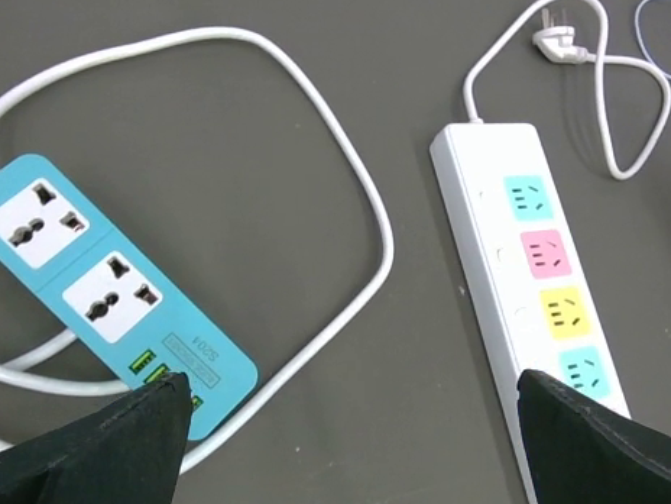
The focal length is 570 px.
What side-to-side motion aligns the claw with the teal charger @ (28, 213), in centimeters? left 15.4 centimeters
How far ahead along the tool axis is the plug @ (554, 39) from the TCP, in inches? about 15.5 inches
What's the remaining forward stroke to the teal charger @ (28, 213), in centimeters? about 12.3 centimeters
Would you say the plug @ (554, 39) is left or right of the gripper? right
